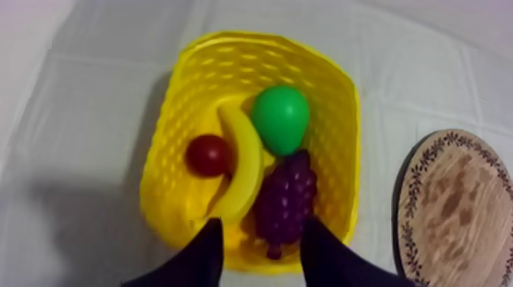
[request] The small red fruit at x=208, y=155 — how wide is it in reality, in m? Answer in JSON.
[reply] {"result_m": 0.050}
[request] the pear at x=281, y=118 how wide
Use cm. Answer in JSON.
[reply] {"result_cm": 6.9}
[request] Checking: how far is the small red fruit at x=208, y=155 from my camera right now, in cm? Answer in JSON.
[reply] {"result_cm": 31.5}
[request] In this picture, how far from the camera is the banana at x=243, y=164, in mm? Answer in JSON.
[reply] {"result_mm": 316}
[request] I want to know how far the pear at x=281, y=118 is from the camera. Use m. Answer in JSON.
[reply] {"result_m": 0.327}
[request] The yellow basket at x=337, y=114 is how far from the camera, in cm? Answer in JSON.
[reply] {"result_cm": 31.3}
